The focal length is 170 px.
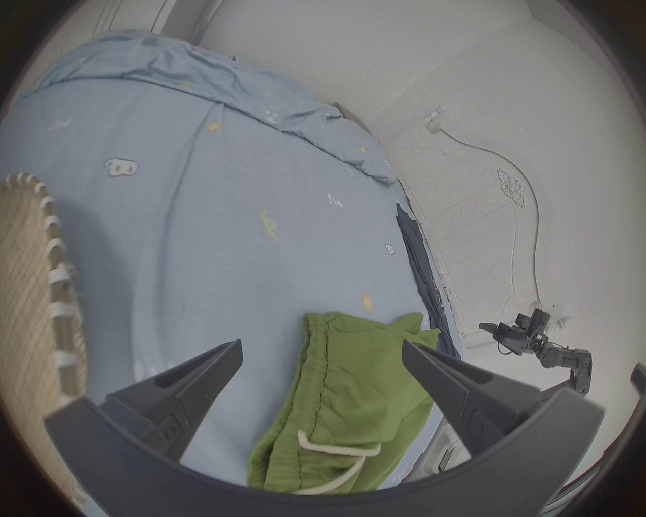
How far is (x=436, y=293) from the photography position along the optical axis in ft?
2.103

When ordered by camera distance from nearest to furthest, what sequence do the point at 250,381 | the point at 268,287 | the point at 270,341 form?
the point at 250,381 < the point at 270,341 < the point at 268,287

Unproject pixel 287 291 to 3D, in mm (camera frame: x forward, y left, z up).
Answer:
(228, 48, -44)

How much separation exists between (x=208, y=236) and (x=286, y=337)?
15.4 cm

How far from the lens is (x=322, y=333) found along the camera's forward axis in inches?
7.99

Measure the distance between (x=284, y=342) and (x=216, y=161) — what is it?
0.937 ft

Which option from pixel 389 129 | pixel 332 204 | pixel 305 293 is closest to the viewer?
pixel 305 293

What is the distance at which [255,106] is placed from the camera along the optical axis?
1.095 ft

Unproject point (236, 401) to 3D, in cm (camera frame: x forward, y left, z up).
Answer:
(13.3, 8.7, -14.3)

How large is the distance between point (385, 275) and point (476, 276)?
0.677m

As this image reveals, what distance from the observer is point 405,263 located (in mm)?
547

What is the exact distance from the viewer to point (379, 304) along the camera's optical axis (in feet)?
1.166

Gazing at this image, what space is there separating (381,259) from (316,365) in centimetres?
33.3

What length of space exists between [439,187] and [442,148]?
0.268 meters

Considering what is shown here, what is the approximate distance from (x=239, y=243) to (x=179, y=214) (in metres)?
0.084

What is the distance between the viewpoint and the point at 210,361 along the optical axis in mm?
61

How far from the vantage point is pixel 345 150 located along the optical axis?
0.548m

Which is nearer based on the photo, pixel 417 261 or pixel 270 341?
pixel 270 341

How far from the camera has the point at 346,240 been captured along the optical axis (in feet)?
1.208

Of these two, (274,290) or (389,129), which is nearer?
(274,290)

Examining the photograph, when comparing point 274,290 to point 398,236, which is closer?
point 274,290

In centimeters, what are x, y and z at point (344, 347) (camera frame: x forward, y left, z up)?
(20.8, -2.7, -11.3)

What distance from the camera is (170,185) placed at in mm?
170
